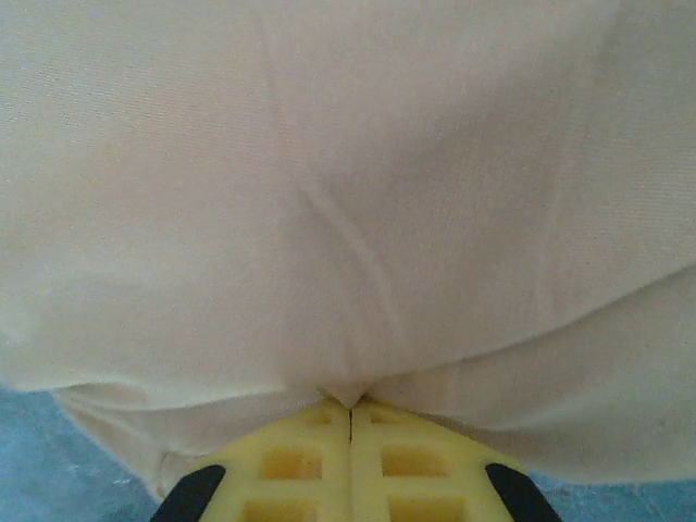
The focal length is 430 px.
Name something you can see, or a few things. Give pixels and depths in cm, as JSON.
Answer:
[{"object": "shirt", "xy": [348, 196], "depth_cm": 8.7}]

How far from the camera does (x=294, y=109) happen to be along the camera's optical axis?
0.084 metres

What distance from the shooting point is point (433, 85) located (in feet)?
0.255

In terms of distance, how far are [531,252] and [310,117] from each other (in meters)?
0.052

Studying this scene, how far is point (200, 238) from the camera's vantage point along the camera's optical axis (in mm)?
97

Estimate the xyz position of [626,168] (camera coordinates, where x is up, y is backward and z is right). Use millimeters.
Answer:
(17, -80, 52)

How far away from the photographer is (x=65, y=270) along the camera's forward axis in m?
0.108

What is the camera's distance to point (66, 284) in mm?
109

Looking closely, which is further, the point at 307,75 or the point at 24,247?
the point at 24,247

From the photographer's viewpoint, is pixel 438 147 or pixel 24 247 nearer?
pixel 438 147

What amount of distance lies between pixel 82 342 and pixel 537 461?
125mm

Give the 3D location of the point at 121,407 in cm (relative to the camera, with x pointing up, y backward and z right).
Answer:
(-4.3, -12.1, -6.6)

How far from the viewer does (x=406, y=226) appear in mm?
88

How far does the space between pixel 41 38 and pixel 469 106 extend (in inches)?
3.47

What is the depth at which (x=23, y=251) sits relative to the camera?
0.107m

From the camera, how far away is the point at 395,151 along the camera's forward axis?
8.3 centimetres

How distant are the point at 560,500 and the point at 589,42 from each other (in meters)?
0.114
